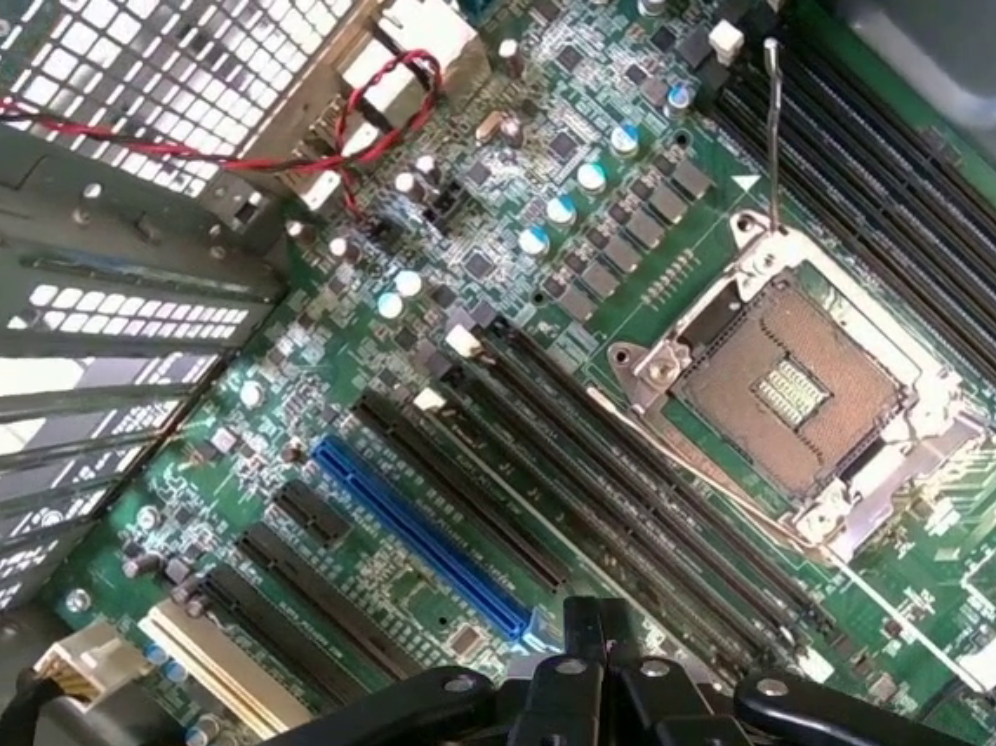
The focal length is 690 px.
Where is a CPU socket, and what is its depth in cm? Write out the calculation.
Pixel: (798, 392)
Edges: (699, 297), (900, 487)
Size in pixels = √((900 - 699)² + (487 - 297)²) = 277 px
Real size ≈ 8.5 cm
Distance = focal length · real size / size in pixels = 690 · 8.5 / 277 = 21.2 cm
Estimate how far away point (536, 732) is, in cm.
8.9
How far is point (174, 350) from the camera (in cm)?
19.3
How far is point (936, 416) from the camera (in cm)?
21.1
